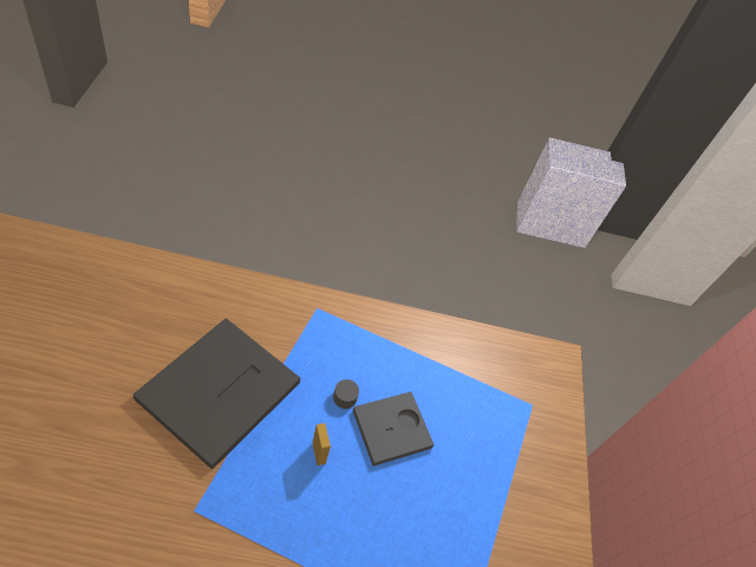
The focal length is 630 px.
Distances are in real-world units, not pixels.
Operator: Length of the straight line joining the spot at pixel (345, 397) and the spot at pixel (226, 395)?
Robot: 17.4 cm
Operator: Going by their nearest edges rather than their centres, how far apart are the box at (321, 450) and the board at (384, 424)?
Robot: 6.1 cm
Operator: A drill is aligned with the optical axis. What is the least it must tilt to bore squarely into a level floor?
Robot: 38 degrees
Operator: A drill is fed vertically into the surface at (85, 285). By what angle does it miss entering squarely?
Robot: 0 degrees
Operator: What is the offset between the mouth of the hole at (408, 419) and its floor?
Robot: 0.9 cm
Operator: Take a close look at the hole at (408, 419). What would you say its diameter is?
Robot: 3.4 cm
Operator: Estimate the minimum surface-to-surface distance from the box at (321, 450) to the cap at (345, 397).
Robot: 6.2 cm
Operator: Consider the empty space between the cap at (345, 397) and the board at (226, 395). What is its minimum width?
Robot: 5.4 cm
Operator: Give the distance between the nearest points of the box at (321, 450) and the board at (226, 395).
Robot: 7.8 cm
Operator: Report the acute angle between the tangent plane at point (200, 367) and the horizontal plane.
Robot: 0 degrees
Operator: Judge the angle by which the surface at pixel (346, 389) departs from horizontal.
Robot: 0 degrees
